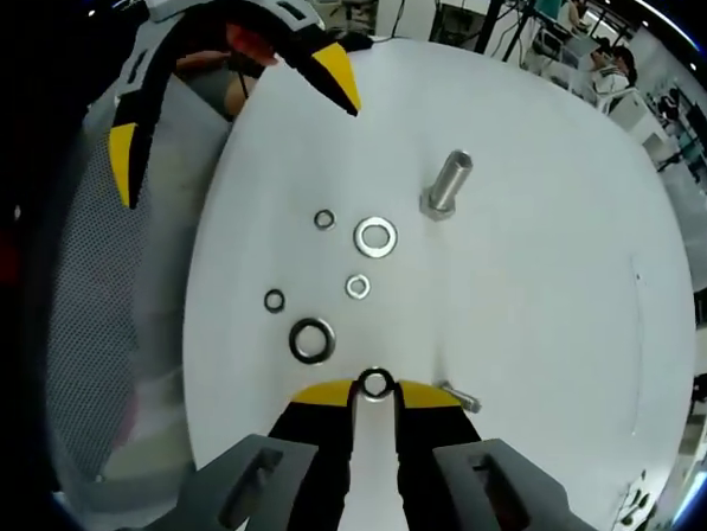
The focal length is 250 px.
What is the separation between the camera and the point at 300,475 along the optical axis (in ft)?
0.140

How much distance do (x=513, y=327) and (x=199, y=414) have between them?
0.938ft

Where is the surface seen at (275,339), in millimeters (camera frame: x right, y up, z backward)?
(-61, -57, -182)

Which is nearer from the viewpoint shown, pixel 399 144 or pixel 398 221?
pixel 398 221

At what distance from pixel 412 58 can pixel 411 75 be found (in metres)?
0.069

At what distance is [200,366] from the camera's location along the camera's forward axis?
6.86 inches

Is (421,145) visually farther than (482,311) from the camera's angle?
Yes

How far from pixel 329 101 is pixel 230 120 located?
13.2 cm

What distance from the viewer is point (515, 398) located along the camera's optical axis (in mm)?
163

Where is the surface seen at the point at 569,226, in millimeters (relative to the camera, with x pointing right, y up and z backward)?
(252, 48, -213)

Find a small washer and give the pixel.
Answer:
[376, 372]

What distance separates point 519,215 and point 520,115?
20.3 cm

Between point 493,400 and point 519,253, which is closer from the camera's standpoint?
point 493,400

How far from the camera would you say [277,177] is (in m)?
0.226

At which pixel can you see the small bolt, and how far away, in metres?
(467, 401), 0.120 metres

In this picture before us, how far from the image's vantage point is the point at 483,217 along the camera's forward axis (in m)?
0.213

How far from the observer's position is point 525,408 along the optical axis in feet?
0.522

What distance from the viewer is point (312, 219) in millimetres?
212

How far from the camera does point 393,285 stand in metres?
0.194
